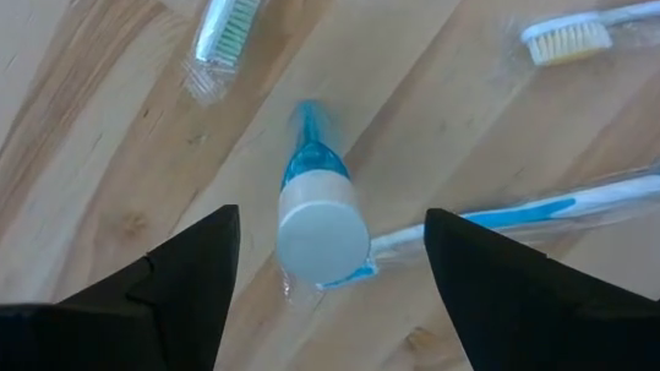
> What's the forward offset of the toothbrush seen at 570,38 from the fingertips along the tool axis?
10.2 cm.
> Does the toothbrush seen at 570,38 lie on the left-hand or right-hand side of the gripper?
Right.
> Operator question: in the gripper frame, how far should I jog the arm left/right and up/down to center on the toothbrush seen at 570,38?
Right 12.1 cm, up 4.4 cm.
